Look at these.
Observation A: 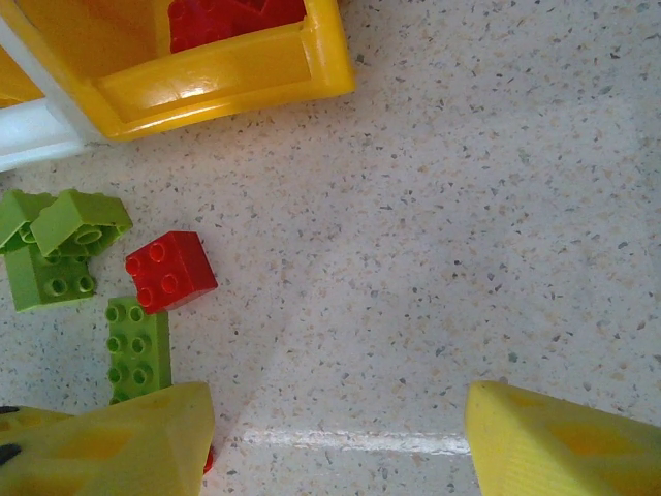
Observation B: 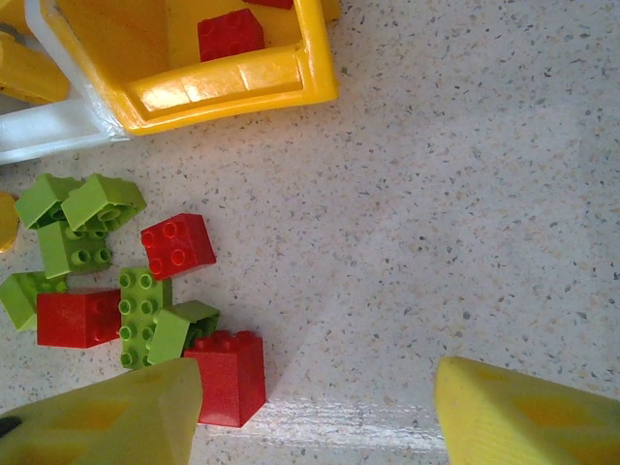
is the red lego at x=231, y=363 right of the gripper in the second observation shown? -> no
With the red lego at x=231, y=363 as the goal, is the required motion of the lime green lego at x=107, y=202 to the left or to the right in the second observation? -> right
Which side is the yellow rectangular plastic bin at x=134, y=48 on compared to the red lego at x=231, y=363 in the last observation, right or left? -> left
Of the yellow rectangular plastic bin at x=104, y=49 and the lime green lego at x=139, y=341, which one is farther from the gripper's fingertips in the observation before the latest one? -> the yellow rectangular plastic bin
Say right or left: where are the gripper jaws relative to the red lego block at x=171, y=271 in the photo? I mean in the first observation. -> right
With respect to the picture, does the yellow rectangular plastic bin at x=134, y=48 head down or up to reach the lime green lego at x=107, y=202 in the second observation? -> down
